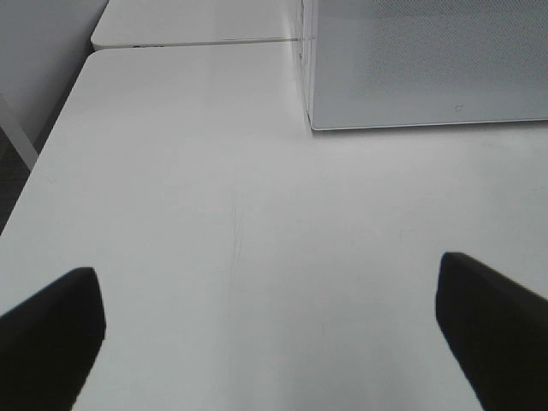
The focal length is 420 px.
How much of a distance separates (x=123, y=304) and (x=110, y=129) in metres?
0.268

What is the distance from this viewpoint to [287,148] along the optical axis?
1.740 ft

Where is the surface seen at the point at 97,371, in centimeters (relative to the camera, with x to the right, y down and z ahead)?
(-14.8, 15.6, 36.1)

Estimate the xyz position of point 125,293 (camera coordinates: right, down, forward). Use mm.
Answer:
(-141, 102, 409)

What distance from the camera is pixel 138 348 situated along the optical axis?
0.372 metres

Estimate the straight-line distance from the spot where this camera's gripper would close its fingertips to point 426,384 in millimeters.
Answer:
281

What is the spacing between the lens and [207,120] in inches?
22.68

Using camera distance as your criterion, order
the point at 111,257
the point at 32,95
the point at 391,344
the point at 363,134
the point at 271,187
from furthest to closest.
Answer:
the point at 32,95 → the point at 363,134 → the point at 271,187 → the point at 111,257 → the point at 391,344

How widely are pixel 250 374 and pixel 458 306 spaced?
279 mm

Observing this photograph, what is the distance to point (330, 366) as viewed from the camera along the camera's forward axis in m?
0.353

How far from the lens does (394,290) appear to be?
1.296 feet

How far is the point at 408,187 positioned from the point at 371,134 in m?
0.094

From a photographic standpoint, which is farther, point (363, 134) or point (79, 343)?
point (363, 134)

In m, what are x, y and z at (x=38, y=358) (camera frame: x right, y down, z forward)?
(-0.050, 0.036, 0.091)

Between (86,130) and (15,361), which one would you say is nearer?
(15,361)

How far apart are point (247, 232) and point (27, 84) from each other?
397 millimetres

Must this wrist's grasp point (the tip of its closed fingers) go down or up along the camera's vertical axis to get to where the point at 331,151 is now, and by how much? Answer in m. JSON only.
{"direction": "up", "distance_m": 0.075}

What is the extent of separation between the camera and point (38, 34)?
2.025 feet

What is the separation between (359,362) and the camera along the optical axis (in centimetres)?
35.4

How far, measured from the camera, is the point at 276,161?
0.517 metres

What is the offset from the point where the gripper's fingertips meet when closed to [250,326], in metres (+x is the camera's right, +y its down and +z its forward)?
(-0.020, 0.093, 0.258)

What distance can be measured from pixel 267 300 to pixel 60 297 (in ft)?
1.015

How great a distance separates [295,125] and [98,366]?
353 mm

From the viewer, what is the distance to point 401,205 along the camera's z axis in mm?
460

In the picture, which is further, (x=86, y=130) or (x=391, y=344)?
(x=86, y=130)

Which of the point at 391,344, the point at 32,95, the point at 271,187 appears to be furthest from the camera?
the point at 32,95

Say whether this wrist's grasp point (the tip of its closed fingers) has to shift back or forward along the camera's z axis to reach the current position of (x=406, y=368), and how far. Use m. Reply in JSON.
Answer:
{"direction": "forward", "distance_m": 0.228}
